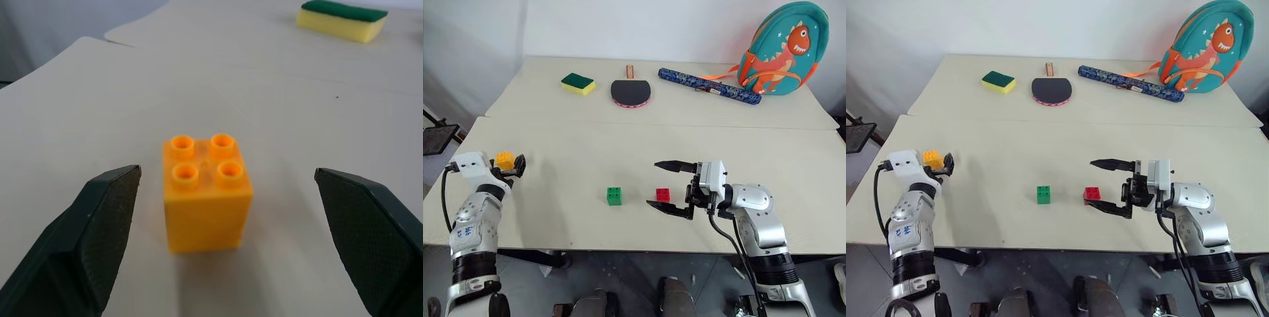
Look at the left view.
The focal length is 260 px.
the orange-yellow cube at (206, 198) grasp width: 1.3 in.
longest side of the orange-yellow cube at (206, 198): 1.9 in.
